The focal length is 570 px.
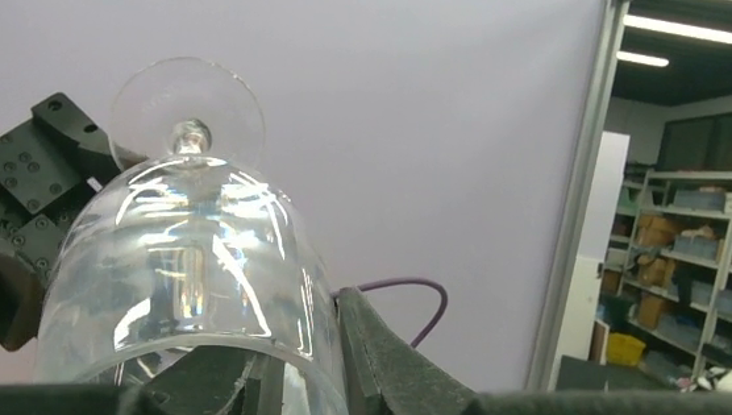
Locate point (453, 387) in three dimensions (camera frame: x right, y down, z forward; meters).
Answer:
(0.012, 0.025, 0.080)

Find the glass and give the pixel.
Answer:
(192, 256)

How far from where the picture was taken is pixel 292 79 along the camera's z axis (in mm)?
884

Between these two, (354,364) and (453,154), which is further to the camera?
(453,154)

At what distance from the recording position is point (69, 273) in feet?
0.41

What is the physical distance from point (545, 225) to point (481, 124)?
19.0 centimetres

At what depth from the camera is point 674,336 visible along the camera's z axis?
5.34 m

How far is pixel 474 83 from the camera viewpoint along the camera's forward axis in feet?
2.96

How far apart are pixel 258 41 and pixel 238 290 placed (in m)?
0.83

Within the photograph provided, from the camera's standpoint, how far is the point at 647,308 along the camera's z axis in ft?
18.99

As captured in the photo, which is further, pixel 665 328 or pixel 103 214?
pixel 665 328

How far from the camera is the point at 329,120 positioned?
89.1 cm

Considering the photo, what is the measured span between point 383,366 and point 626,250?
642.3 centimetres

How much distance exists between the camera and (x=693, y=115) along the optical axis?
5778 mm

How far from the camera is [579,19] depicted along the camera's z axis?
910 millimetres

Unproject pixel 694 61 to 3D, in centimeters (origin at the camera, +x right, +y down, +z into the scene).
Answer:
(268.5, -119.9, 494.0)

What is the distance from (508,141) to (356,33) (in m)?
0.29

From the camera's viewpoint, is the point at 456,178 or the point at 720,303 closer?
the point at 456,178
